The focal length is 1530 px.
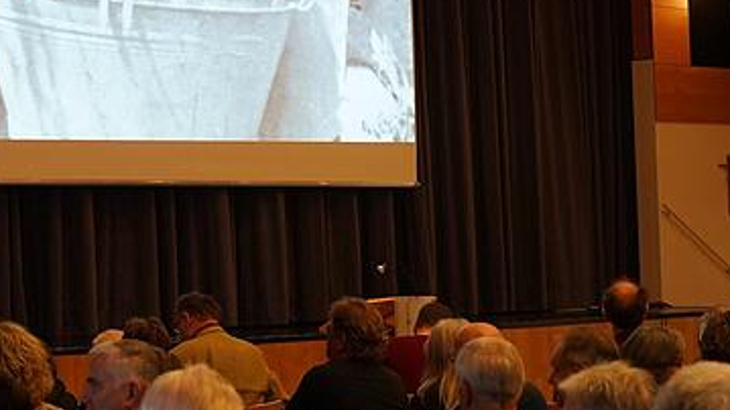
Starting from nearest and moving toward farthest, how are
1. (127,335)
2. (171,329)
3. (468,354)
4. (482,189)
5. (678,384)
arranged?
1. (678,384)
2. (468,354)
3. (127,335)
4. (171,329)
5. (482,189)

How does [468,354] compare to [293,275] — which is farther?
[293,275]

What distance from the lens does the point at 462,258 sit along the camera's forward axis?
11.9 metres

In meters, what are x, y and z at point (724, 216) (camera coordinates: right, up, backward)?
(3.12, -0.09, -13.61)

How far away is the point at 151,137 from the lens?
9.64m

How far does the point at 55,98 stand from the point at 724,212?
6715 millimetres

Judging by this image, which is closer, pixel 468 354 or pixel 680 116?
pixel 468 354

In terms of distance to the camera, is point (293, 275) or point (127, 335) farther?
point (293, 275)

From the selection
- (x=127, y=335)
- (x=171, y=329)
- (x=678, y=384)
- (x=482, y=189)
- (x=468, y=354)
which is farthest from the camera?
(x=482, y=189)

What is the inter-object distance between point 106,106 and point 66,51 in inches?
17.5

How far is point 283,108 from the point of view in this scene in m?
10.2

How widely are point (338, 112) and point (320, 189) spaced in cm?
66

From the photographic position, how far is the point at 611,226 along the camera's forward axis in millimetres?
13054

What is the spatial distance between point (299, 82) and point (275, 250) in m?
1.26

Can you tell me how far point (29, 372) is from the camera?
447 cm

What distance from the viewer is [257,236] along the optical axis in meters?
10.7

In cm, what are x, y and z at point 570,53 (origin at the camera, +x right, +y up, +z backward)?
(169, 125, -1276)

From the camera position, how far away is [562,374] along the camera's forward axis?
4.78 m

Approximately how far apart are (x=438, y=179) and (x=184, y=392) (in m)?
8.95

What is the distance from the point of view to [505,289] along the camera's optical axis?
1212cm

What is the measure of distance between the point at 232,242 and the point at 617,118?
13.6 feet

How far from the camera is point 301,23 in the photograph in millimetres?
10318

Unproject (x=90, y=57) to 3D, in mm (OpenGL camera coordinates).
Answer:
(-1693, 911, -9306)
